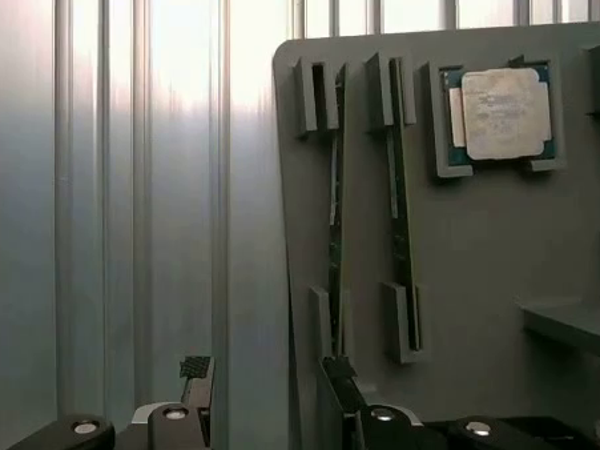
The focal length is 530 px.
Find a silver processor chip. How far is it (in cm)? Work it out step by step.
Location: (500, 104)
Edge pixels: (451, 118), (550, 110)
Span in pixels = √((550 - 451)² + (118 - 110)²) = 99 px
Real span ≈ 5.0 cm
Depth = focal length · real span / span in pixels = 530 · 5.0 / 99 = 26.8 cm
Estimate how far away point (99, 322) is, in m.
0.27
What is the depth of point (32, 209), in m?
0.27
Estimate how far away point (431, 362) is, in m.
0.26
